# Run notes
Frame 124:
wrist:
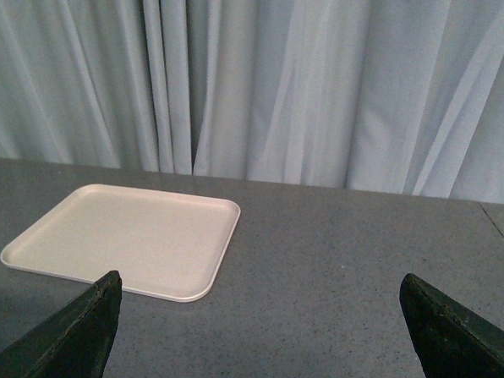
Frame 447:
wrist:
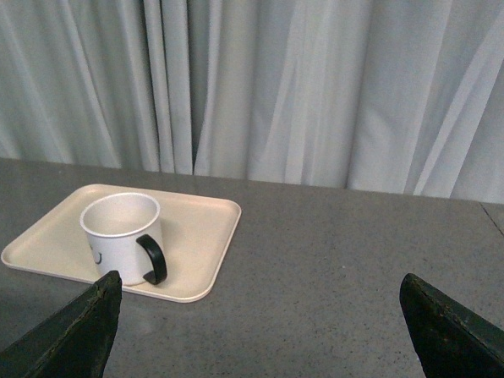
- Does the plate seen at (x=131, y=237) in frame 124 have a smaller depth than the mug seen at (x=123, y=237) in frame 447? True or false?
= false
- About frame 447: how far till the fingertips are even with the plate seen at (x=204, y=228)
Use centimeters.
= 36.8
